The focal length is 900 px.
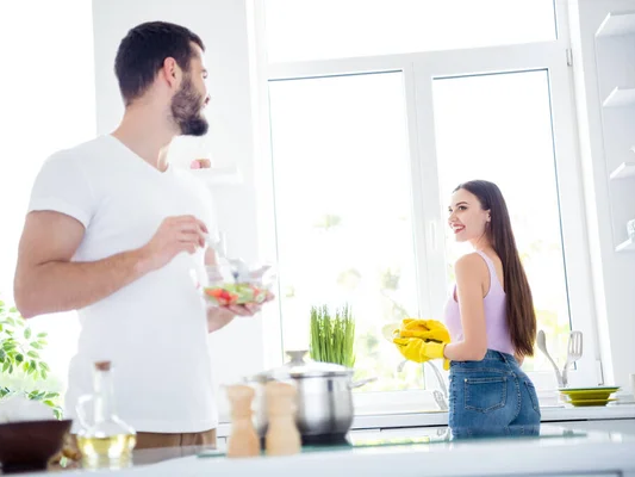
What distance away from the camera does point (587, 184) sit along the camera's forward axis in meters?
3.80

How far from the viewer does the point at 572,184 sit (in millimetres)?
3904

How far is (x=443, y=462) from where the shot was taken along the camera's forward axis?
1.20m

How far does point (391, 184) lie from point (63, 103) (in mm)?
1501

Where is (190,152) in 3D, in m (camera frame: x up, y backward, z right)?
(0.36, -3.74, -0.53)

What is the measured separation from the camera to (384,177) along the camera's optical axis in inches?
158

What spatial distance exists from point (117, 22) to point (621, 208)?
2237 millimetres

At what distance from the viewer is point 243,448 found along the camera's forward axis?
4.30ft

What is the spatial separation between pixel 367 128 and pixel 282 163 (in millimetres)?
411

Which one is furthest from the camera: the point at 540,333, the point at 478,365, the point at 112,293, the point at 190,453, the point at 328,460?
the point at 540,333

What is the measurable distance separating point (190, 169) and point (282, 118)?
25.6 inches

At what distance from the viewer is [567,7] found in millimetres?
3988

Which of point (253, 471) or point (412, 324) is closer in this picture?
point (253, 471)

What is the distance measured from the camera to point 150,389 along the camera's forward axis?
172 cm

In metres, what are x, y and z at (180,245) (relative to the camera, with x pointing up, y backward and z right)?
(-0.01, -1.66, -0.25)

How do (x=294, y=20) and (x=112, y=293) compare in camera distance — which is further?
(x=294, y=20)

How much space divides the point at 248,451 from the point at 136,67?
3.36 feet

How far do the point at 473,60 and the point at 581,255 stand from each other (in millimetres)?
977

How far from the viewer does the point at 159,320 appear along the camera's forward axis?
5.76 ft

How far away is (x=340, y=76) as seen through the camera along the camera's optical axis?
4074 millimetres

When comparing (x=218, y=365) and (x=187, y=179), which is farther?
(x=218, y=365)

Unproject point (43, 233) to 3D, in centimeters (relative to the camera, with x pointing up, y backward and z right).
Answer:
(1, -171, -52)

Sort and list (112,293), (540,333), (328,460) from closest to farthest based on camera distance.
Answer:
(328,460), (112,293), (540,333)
